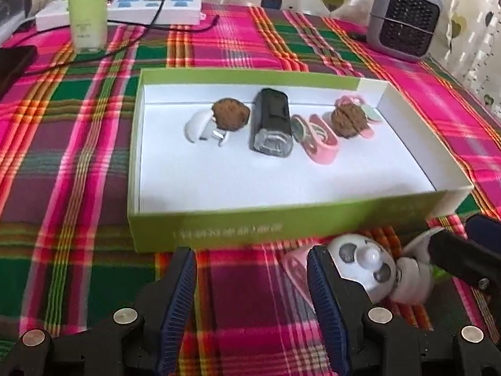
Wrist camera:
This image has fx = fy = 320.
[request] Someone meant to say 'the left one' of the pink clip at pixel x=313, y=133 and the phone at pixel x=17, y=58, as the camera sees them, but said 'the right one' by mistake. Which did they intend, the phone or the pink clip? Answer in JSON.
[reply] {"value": "the phone"}
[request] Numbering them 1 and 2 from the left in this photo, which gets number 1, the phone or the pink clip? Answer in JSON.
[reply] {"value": "the phone"}
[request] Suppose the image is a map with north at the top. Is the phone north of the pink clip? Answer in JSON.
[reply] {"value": "yes"}
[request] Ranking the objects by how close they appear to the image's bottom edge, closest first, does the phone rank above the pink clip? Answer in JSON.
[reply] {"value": "no"}
